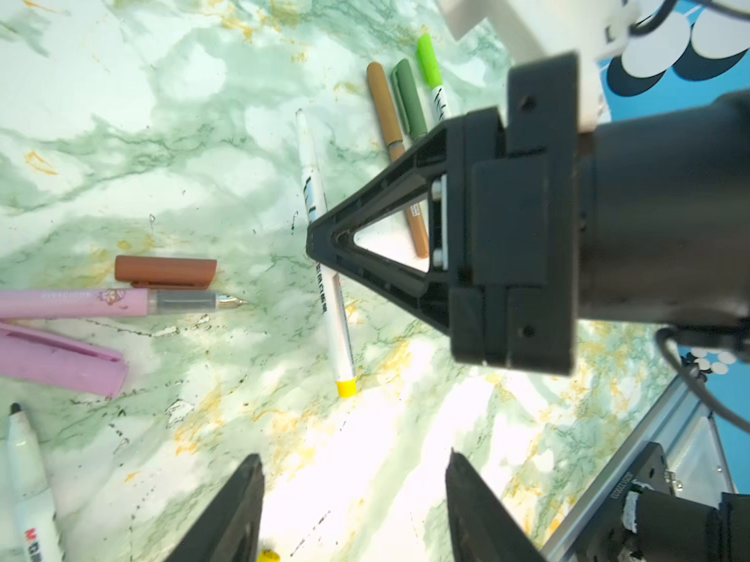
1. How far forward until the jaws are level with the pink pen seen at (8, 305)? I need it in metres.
0.051 m.
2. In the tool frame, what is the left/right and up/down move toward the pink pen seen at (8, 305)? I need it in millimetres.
Left by 131 mm and up by 21 mm.
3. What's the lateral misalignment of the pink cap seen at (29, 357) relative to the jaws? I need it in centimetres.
Left by 12.3 cm.
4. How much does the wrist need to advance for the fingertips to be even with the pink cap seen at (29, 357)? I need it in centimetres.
4.2 cm.
